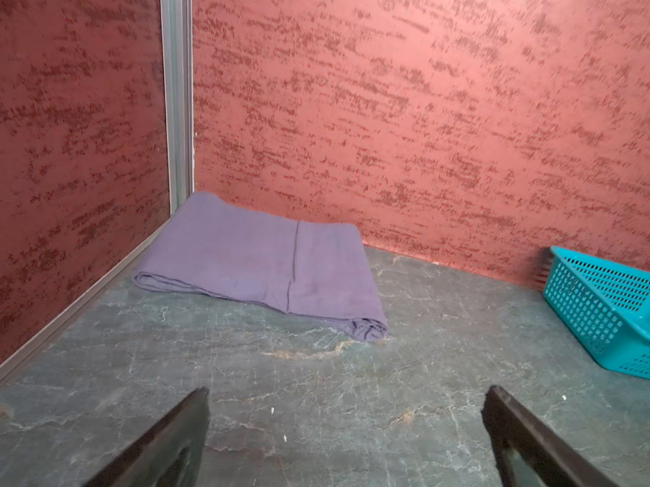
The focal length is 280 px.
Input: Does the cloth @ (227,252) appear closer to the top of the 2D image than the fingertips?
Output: yes
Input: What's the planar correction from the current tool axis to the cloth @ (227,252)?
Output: 18.4 cm left, 11.5 cm down
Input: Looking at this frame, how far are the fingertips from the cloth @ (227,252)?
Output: about 38.2 cm
